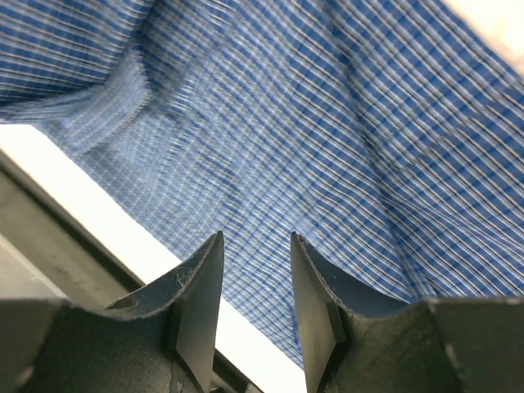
The estimated depth of the cloth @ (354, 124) from the camera is 17 centimetres.
In this image, the cloth sits on the gripper's right.
